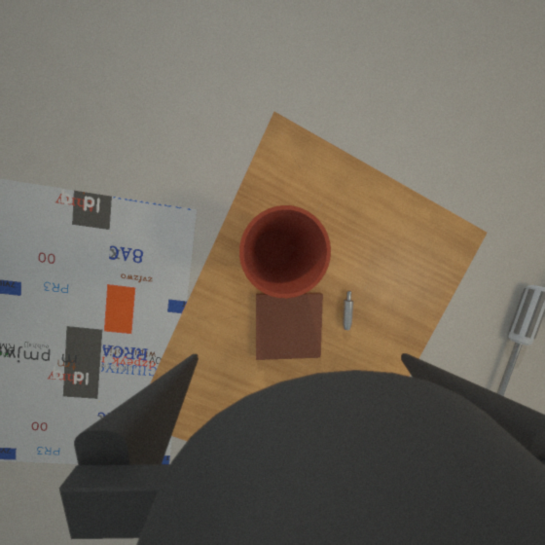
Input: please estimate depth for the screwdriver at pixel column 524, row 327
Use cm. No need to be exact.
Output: The camera is 29 centimeters from the screwdriver at pixel column 524, row 327.
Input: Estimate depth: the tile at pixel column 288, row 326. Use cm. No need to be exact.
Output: About 27 centimeters.
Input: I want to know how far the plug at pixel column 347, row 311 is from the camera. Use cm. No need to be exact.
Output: I'd estimate 27 centimeters.
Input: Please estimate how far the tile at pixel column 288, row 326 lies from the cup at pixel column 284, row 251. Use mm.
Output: About 82 millimeters apart.
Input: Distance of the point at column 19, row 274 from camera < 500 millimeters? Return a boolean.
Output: True
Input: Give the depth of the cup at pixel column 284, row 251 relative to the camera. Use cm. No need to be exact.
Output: The depth is 26 centimeters.
